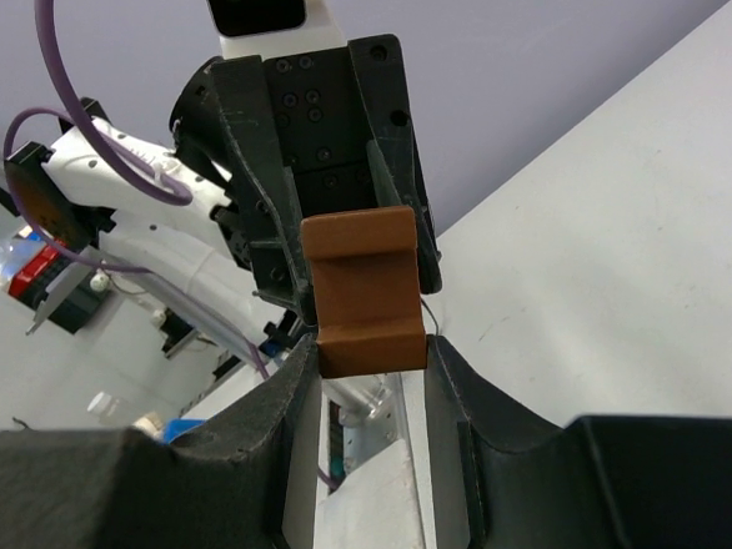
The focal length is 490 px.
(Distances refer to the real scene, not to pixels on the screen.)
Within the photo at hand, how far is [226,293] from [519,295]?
1.026 feet

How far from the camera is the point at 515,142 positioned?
0.76m

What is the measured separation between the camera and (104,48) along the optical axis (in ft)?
2.20

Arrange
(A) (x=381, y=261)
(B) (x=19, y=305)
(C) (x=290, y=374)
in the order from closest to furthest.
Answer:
(C) (x=290, y=374), (A) (x=381, y=261), (B) (x=19, y=305)

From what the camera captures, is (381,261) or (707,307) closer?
(381,261)

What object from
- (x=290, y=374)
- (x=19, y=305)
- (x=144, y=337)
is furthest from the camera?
(x=144, y=337)

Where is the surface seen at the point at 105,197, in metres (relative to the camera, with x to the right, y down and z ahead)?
(-0.236, -0.070, 0.452)

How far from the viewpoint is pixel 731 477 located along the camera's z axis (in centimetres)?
3.2

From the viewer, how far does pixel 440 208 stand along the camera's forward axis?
82.1cm

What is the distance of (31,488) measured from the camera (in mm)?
33

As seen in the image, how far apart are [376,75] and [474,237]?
0.49m

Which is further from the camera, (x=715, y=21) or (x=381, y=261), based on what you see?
(x=715, y=21)

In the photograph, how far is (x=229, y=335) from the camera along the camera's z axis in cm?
59.0

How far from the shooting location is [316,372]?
10.8 centimetres

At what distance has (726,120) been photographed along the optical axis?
0.48 m

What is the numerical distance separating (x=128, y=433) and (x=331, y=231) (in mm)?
94

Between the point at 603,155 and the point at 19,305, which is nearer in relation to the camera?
the point at 603,155

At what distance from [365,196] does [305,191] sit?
28 millimetres

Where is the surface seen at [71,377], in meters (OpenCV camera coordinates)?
(-1.375, 0.482, 2.326)

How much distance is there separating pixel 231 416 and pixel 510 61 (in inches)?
28.98

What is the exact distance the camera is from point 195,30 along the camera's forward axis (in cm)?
66.5

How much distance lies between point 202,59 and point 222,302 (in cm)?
37.8

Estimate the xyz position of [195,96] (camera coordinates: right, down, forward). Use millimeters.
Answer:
(-107, -112, 310)
